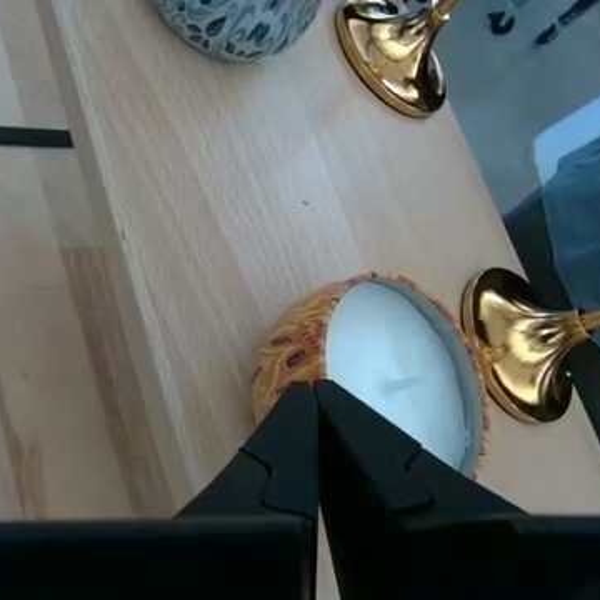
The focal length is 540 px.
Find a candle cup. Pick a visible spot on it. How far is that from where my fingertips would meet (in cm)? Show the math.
Where the fingertips would meet: at (305, 399), depth ≈ 11.0 cm
Candle cup: at (369, 334), depth ≈ 13.5 cm
Ahead = object depth - fingertip depth = 13.5 - 11.0 = 2.5 cm
Right of the fingertips ≈ 1.8 cm
Down from the fingertips ≈ -1.2 cm
Total distance = √(ahead² + right² + down²) = √(2.5² + 1.8² + (-1.2)²) = 3.3 cm
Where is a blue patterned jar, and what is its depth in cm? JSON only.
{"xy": [239, 30], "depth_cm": 16.3}
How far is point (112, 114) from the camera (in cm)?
15.1
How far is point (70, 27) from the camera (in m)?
0.153
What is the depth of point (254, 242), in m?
0.164
